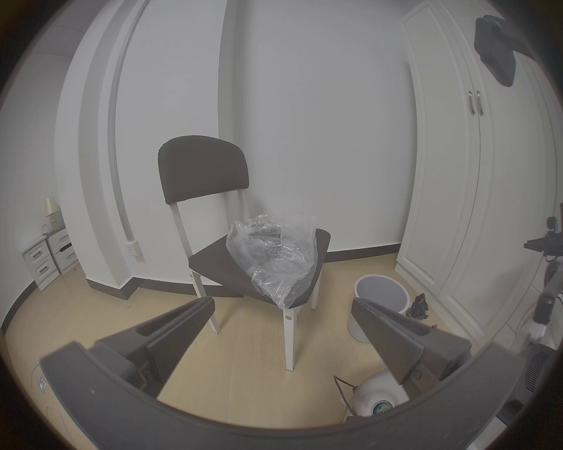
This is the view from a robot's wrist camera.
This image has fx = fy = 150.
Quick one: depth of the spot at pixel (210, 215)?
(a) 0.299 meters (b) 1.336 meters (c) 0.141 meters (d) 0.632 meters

d

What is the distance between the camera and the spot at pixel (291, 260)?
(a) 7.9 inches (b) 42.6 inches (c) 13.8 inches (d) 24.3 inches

c

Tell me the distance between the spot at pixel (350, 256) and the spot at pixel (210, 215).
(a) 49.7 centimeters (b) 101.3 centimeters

b

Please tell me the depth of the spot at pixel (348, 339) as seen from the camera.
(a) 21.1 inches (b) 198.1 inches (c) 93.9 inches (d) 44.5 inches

a

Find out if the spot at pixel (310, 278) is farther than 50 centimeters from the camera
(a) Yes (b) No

b

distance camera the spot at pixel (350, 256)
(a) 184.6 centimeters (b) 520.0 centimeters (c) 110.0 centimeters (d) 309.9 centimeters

c

